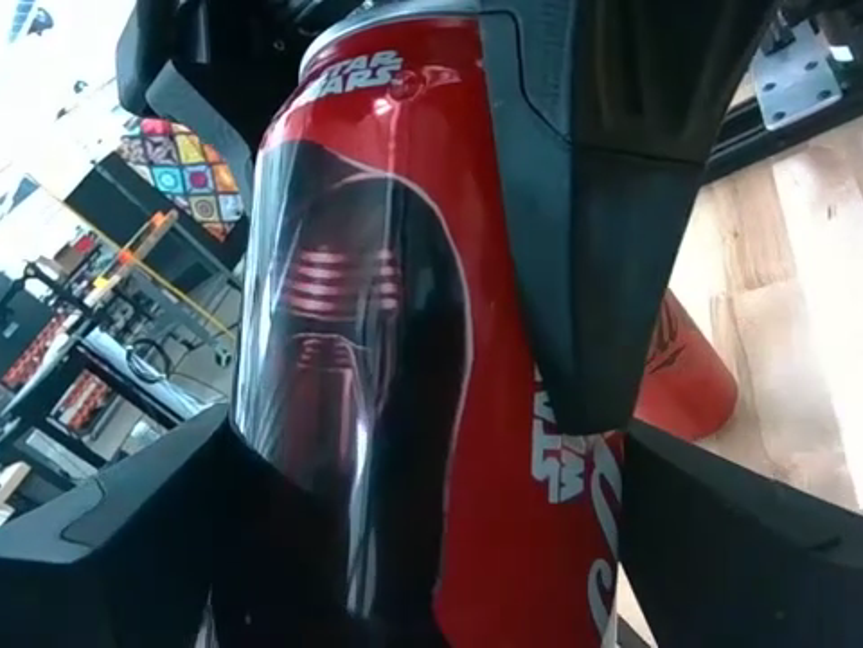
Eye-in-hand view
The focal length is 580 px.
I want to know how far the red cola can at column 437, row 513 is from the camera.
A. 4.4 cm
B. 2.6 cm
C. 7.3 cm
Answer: C
